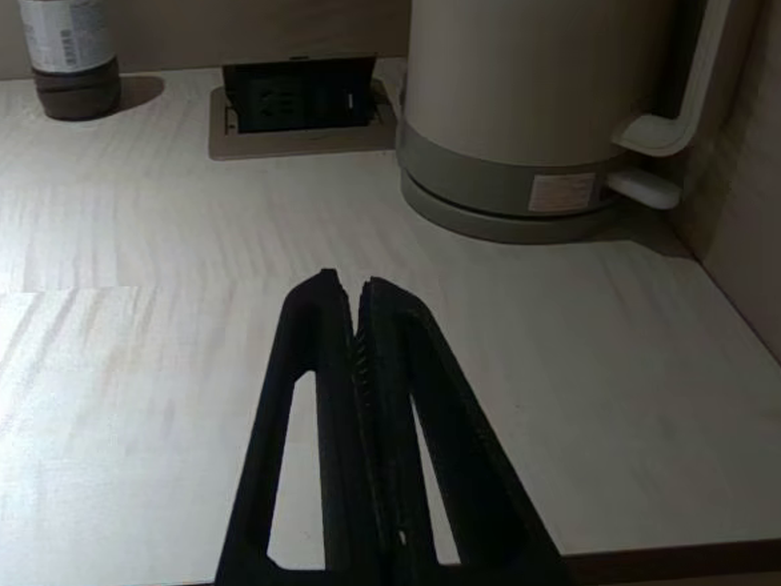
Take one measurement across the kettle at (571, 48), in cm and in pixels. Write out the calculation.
Actual size ≈ 17.1 cm
Edges: (410, 31), (739, 67)
Apparent size = √((739 - 410)² + (67 - 31)²) = 331 px
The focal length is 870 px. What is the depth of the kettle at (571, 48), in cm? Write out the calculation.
Depth = focal length · actual size / apparent size = 870 · 17.1 / 331 = 44.9 cm
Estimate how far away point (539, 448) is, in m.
0.38
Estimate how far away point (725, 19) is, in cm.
38.5
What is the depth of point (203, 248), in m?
0.51
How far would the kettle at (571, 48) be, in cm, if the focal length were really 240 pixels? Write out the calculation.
Depth = focal length · actual size / apparent size = 240 · 17.1 / 331 = 12.4 cm
